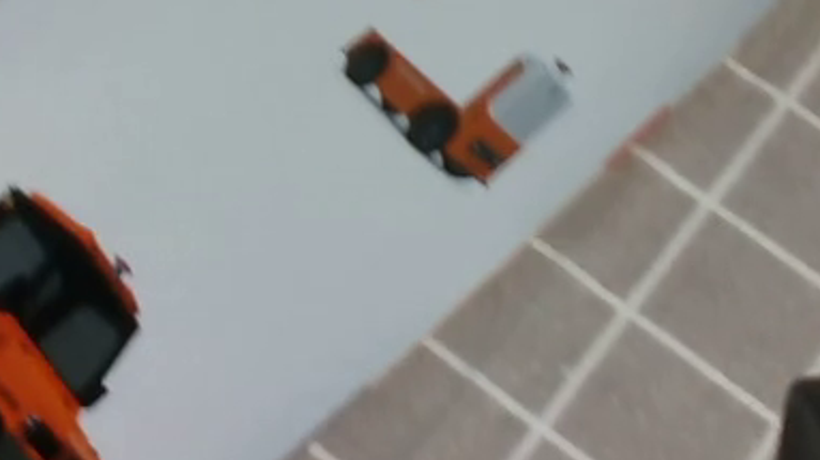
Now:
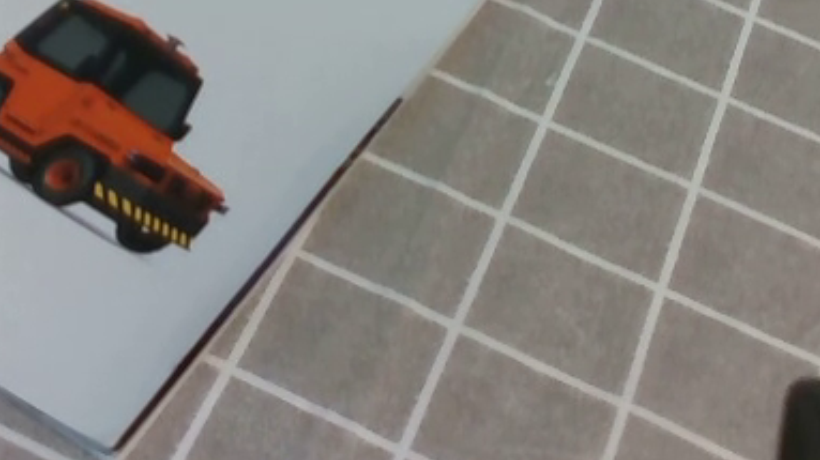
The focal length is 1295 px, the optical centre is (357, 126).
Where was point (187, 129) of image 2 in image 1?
[102, 392]
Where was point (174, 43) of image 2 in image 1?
[119, 269]
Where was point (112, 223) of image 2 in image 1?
out of view
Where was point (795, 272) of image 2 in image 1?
out of view
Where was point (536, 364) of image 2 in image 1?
out of view
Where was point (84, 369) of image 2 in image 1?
out of view
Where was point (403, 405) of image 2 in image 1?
out of view
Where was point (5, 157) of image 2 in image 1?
out of view
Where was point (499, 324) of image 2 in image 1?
out of view
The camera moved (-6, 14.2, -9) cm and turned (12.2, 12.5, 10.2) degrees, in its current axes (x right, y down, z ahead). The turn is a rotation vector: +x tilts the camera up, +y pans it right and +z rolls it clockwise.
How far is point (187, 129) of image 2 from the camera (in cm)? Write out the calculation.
Same point in image 1: (102, 392)
Lens distortion: small
With the camera's turn undone = (102, 392) rotated by (-12.2, -12.5, -10.2) degrees = (-155, 804)
Shift in y = 804 − 129 = 675 px
Pixels from centre = 804 − 126 = 678 px
Depth = (focal length × move down − pixels from centre × move ahead) / shift = (1295 × 14.2 − 678 × (-9)) / 675 = (18389 − (-6102)) / 675 = 24491 / 675 = 36.3 cm
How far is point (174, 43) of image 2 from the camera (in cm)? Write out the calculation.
Same point in image 1: (119, 269)
Lens distortion: small
With the camera's turn undone = (119, 269) rotated by (-12.2, -12.5, -10.2) degrees = (-152, 652)
Shift in y = 652 − 43 = 609 px
Pixels from centre = 652 − 126 = 526 px
Depth = (focal length × move down − pixels from centre × move ahead) / shift = (1295 × 14.2 − 526 × (-9)) / 609 = (18389 − (-4734)) / 609 = 23123 / 609 = 38.0 cm
